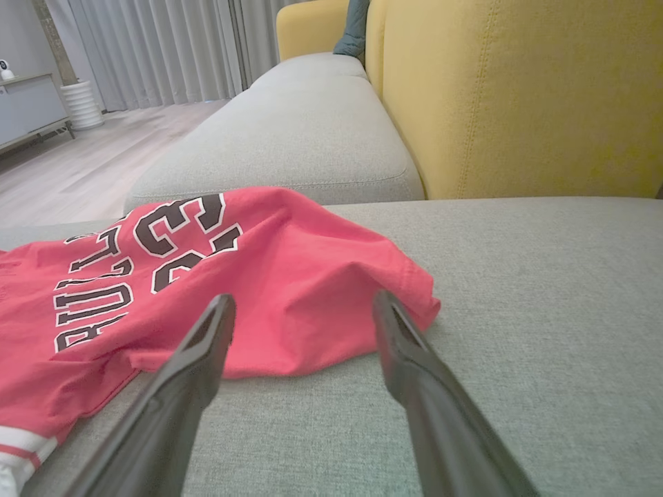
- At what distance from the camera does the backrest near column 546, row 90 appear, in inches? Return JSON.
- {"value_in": 17.4}
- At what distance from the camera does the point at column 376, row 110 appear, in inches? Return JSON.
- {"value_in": 36.3}
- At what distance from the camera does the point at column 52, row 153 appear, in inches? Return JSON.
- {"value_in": 90.0}
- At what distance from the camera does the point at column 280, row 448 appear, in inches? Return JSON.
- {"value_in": 6.4}
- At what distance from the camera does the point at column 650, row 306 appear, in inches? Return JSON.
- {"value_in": 9.4}
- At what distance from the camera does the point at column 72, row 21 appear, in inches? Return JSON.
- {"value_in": 120.6}
